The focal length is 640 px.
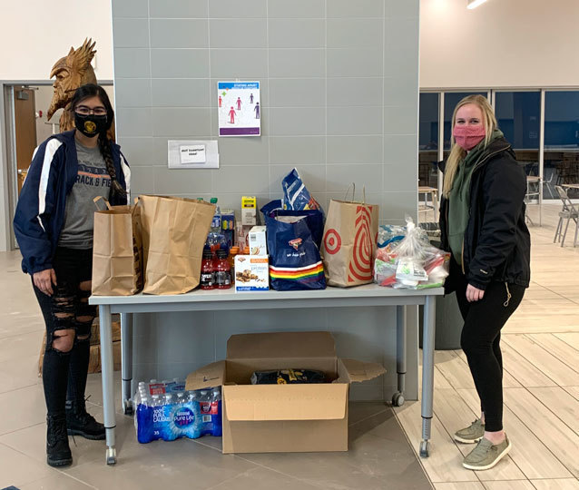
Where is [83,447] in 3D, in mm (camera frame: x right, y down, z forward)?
(-910, 898, 2848)

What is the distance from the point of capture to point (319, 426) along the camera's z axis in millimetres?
2760

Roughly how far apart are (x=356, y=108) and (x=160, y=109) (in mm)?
957

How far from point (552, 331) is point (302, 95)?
2.73 m

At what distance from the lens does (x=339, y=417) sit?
2.65 meters

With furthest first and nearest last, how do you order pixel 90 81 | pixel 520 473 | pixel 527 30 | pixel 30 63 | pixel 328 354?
pixel 527 30
pixel 30 63
pixel 90 81
pixel 328 354
pixel 520 473

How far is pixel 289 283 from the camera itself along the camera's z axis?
2.62m

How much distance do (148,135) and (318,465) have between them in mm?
1719

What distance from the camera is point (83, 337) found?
2854mm

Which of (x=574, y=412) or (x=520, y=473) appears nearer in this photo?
(x=520, y=473)

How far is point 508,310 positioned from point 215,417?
1.37 meters

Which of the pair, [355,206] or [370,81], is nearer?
[355,206]

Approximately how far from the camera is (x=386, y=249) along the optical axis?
8.81 feet

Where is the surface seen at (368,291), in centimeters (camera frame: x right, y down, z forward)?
(32, 19, 262)

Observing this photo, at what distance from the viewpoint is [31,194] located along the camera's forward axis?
2529 mm

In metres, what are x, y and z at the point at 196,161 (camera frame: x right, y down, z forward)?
(-0.46, -0.41, 3.15)

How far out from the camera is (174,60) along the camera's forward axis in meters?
3.09

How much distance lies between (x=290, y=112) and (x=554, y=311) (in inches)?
125

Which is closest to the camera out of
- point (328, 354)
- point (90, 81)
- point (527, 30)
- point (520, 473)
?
point (520, 473)

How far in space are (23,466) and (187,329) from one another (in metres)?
0.98

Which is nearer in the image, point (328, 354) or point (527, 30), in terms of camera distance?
point (328, 354)

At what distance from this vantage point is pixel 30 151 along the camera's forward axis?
8984 millimetres

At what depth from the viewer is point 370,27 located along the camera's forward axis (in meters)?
3.12
